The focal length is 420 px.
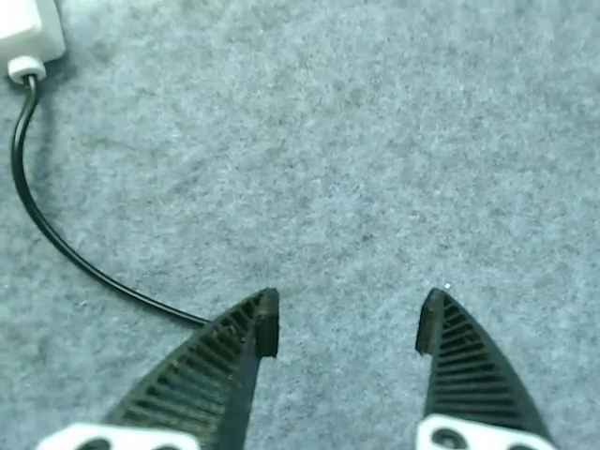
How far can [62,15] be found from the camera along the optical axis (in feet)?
0.547

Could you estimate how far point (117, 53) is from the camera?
16.5 centimetres

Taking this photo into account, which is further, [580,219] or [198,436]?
[580,219]

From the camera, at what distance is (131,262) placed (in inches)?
5.92

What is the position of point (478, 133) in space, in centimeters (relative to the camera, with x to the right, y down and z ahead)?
(6.5, -3.6, 16.5)

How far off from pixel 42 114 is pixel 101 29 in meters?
0.041

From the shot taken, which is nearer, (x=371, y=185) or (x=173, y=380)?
(x=173, y=380)

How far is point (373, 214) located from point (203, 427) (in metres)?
0.101

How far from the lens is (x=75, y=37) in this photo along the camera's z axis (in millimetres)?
165

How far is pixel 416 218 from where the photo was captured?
15.7 centimetres

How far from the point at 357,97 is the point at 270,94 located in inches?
1.33

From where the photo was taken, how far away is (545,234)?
0.521 feet

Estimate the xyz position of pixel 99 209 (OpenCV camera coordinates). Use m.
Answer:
(-0.076, -0.006, 0.153)

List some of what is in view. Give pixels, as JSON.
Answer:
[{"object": "black cord", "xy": [65, 248]}]

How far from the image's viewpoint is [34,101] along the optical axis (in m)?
0.151

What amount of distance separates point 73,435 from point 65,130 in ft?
0.403

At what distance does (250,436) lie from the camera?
142mm

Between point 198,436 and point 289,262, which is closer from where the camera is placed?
point 198,436
